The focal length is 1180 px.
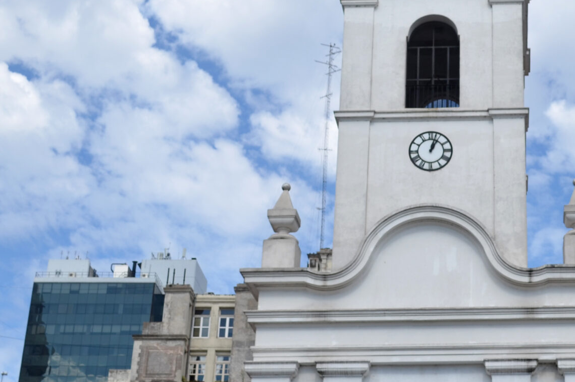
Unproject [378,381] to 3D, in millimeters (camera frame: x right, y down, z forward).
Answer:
(2225, 4658, 28856)

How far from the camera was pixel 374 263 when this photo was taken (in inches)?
1173

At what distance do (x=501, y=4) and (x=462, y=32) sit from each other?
137cm

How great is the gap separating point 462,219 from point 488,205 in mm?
1553

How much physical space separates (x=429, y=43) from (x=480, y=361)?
991 centimetres

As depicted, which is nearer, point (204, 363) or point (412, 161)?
point (412, 161)

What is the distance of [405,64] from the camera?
108 ft

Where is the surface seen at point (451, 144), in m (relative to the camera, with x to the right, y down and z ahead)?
(4.38, -1.26, 31.41)

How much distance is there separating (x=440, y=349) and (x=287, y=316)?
3917mm

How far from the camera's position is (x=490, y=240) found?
29.0 m

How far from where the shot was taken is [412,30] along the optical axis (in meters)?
33.6

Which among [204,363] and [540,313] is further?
[204,363]

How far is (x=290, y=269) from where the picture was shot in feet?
97.9

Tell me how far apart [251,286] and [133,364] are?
29579mm

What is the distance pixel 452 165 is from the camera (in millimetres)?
31188

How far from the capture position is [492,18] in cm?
3282

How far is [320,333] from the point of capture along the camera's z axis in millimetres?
29451

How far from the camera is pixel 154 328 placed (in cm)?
6036

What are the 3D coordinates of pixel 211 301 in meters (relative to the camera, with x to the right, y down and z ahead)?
(-4.91, 7.21, 78.29)

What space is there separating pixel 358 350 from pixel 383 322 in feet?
3.08
